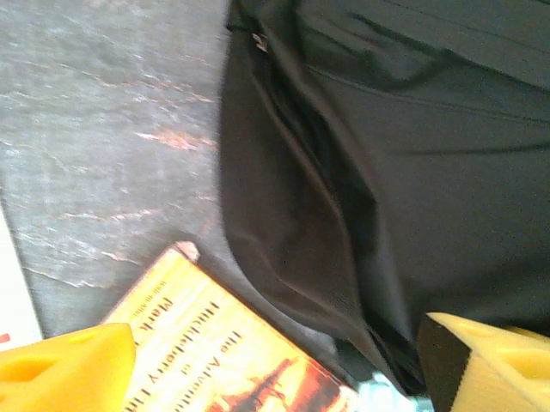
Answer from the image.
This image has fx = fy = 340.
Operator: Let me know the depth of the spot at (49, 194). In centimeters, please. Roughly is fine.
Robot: About 20 cm
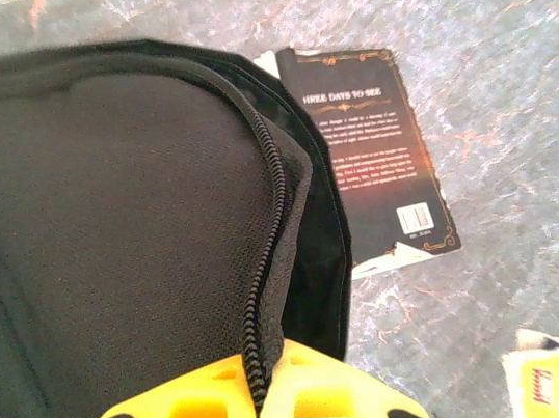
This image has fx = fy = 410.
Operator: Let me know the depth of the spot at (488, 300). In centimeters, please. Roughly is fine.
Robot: About 38 cm
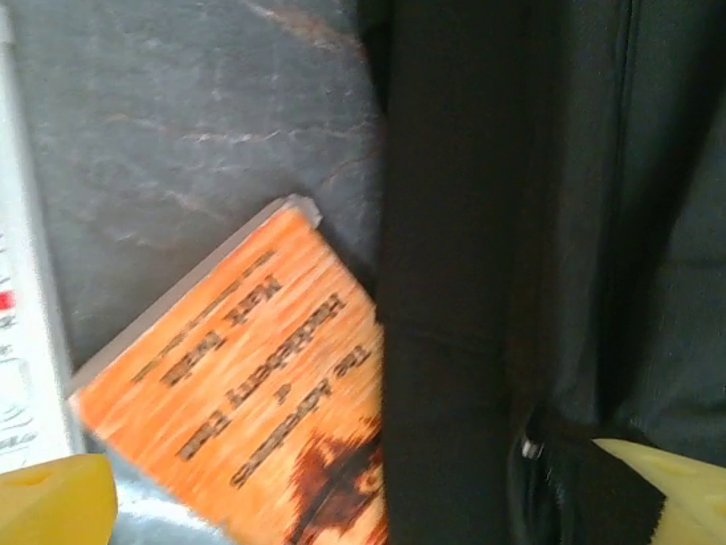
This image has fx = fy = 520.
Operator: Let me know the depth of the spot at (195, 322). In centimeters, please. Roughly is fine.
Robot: About 18 cm
